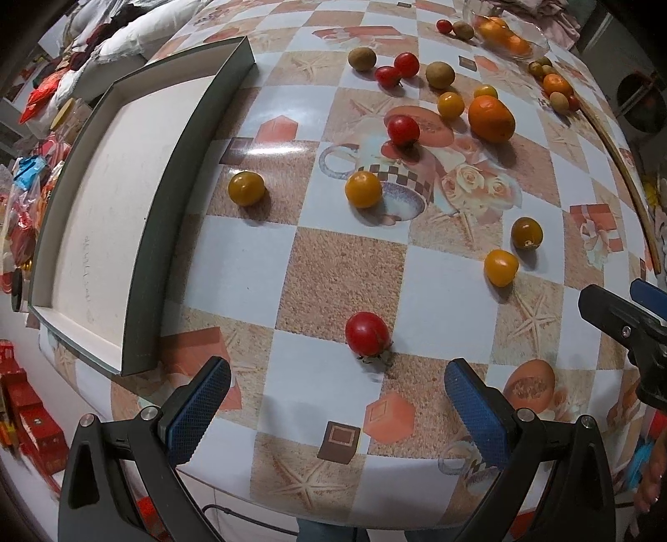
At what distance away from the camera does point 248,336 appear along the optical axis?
0.142 m

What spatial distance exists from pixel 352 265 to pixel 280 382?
79mm

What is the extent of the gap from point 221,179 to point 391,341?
15.3cm

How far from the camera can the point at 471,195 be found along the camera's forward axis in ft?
0.480

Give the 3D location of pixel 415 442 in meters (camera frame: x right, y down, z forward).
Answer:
(0.047, 0.093, 0.127)

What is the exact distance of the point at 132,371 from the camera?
11.4 centimetres

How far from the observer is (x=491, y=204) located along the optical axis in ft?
0.476

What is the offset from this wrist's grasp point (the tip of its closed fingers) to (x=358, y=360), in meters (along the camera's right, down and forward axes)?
(0.013, 0.007, 0.007)

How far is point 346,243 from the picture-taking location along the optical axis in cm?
14.6

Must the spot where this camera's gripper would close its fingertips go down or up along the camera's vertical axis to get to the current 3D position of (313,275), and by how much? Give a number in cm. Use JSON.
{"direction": "up", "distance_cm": 4.0}

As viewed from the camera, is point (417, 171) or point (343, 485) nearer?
point (343, 485)

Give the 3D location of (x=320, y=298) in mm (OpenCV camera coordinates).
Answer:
(-9, 8, 143)

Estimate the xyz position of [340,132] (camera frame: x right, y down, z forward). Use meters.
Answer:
(0.003, -0.105, 0.156)

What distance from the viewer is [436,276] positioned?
14.2 cm

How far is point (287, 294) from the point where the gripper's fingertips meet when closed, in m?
0.042

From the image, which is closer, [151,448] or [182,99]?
[151,448]

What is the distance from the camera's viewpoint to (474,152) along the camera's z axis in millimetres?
150

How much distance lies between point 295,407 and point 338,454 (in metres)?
0.039

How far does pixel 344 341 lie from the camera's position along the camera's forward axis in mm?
140

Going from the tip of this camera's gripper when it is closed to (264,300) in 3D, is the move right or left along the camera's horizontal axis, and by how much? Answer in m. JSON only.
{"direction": "left", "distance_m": 0.041}

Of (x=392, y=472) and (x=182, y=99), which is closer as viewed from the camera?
(x=392, y=472)

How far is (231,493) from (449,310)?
7.46 inches

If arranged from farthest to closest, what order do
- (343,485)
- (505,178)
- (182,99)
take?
(182,99)
(505,178)
(343,485)

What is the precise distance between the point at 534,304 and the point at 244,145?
0.761 feet

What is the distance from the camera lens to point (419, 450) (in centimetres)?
12.5

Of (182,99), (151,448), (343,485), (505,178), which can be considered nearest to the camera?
(151,448)

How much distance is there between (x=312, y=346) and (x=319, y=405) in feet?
0.114
